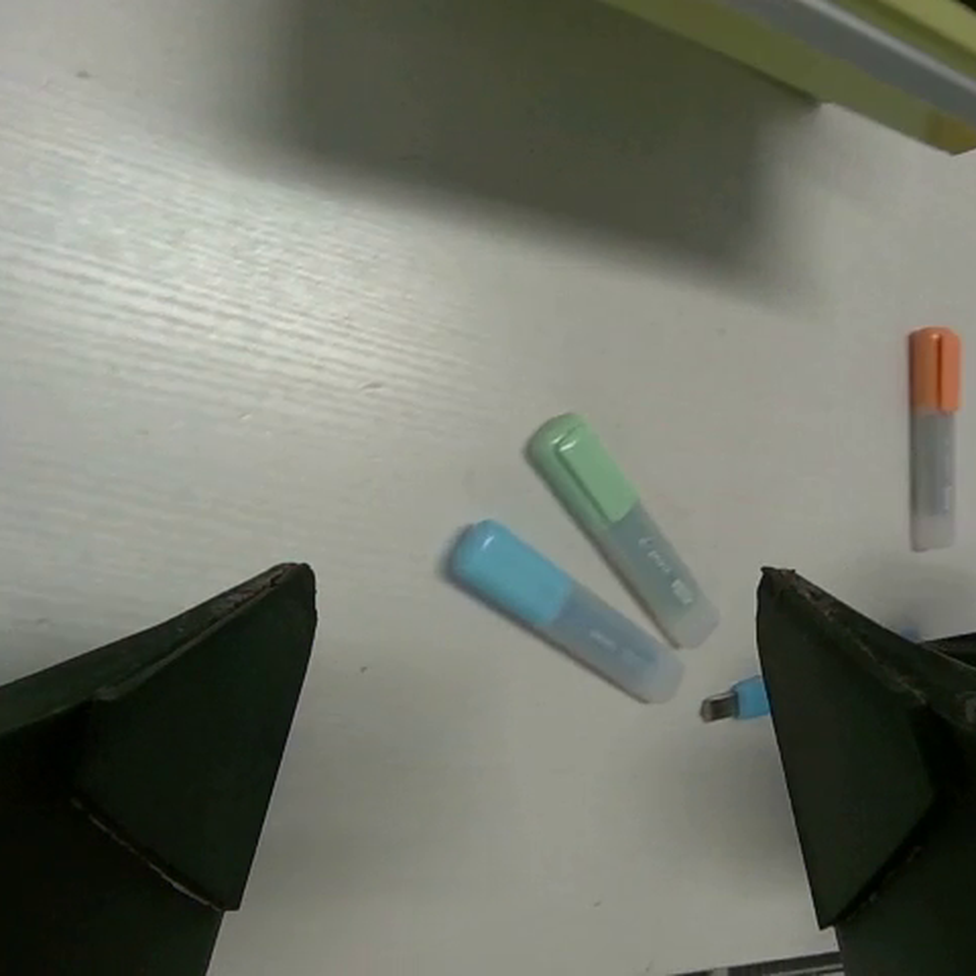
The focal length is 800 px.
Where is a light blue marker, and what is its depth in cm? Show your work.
Pixel: (497, 568)
Edges: (549, 639), (587, 588)
Size in the image = sqrt((587 - 549)**2 + (639 - 588)**2) = 64 px
True size ~ 2.4 cm
Distance from the camera = focal length * true size / size in the image = 800 * 2.4 / 64 = 30.0 cm
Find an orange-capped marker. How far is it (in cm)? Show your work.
Pixel: (934, 346)
Edges: (935, 328), (935, 547)
Size in the image = 547 - 328 = 219 px
True size ~ 11.7 cm
Distance from the camera = focal length * true size / size in the image = 800 * 11.7 / 219 = 42.7 cm
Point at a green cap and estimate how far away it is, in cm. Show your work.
Pixel: (568, 456)
Edges: (545, 423), (615, 520)
Size in the image = sqrt((615 - 545)**2 + (520 - 423)**2) = 120 px
True size ~ 4.7 cm
Distance from the camera = focal length * true size / size in the image = 800 * 4.7 / 120 = 31.3 cm
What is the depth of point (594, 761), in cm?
33.4
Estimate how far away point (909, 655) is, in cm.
9.9
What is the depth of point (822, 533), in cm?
39.6
